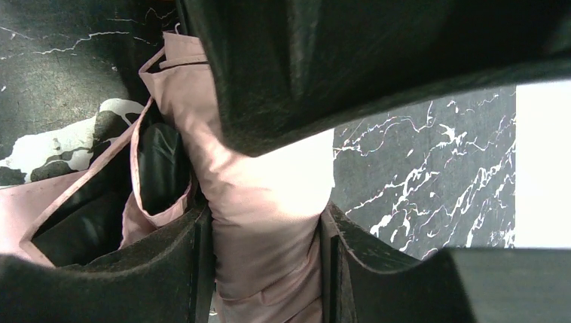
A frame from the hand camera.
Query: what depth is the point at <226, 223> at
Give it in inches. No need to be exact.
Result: I'd estimate 4 inches.
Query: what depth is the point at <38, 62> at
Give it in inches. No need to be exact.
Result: I'd estimate 4 inches.
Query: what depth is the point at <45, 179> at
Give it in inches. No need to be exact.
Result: I'd estimate 4 inches.
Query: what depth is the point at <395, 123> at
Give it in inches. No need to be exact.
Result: I'd estimate 10 inches.
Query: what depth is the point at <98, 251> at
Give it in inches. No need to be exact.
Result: I'd estimate 4 inches.
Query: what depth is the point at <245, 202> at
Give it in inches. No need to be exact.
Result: I'd estimate 4 inches.
